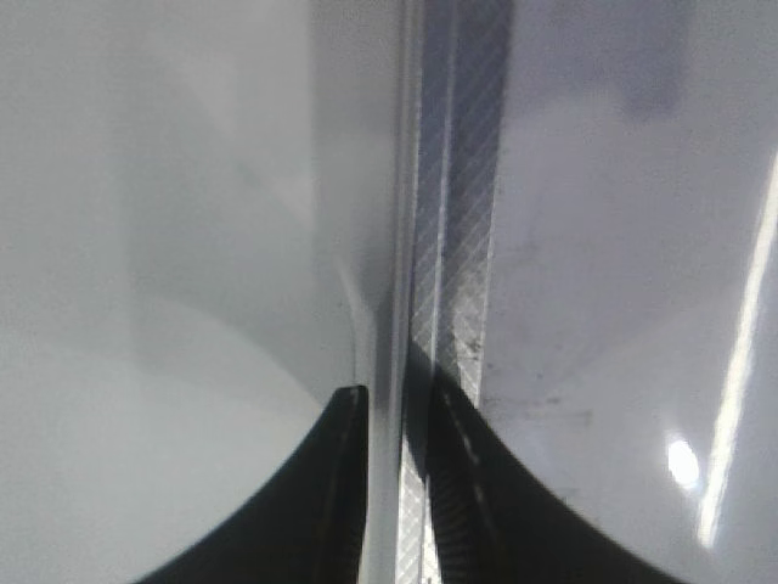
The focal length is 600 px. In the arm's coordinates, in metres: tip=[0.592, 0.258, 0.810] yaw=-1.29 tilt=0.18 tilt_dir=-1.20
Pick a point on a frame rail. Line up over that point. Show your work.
Frame rail: pixel (444, 243)
Going straight down, the gripper lands at: (398, 436)
Error right in the picture ~ 0.008 m
Error up in the picture ~ 0.040 m
Picture right, in the arm's axes = (cos(yaw), sin(yaw)) = (cos(-1.29), sin(-1.29)) = (0.277, -0.961)
Picture up, in the arm's axes = (-sin(yaw), cos(yaw)) = (0.961, 0.277)
Move = error right * picture right + error up * picture up = 0.008 * (0.277, -0.961) + 0.040 * (0.961, 0.277) = (0.041, 0.003) m
Goal = tip + move = (0.592, 0.258) + (0.041, 0.003) = (0.633, 0.261) m
Distance to move = sqrt(0.041**2 + 0.003**2) = 0.041 m
Lined up to begin with (within 0.02 m)? 0.041 >= 0.02, so no
